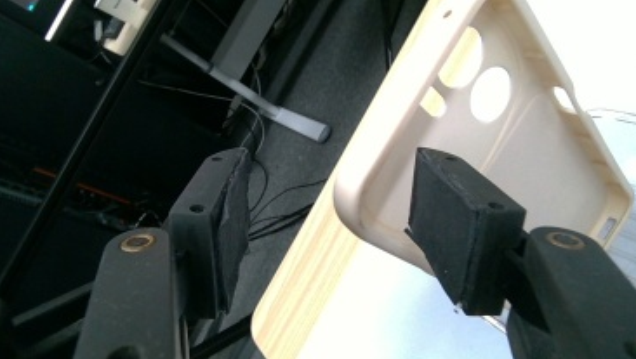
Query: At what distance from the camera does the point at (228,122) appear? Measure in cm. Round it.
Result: 190 cm
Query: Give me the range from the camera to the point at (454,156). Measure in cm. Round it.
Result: 9 cm
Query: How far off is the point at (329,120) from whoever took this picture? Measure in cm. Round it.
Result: 144 cm
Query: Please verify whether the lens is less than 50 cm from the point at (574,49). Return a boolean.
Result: True
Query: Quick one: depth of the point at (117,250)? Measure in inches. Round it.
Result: 3 in
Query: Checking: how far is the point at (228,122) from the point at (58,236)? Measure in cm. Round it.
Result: 95 cm
